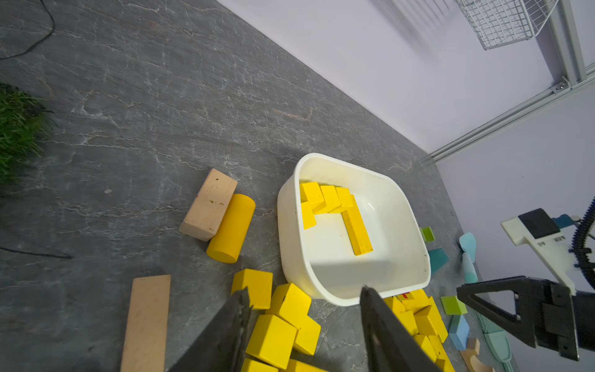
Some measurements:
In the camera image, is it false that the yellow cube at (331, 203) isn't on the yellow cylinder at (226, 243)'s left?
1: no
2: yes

1

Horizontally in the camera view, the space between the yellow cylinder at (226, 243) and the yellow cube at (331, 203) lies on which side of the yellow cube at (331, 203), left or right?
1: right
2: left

2

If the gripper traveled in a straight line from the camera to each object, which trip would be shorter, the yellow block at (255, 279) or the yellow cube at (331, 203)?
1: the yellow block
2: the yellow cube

1

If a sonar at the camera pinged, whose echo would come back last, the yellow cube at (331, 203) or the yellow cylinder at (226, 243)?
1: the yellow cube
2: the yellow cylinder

1

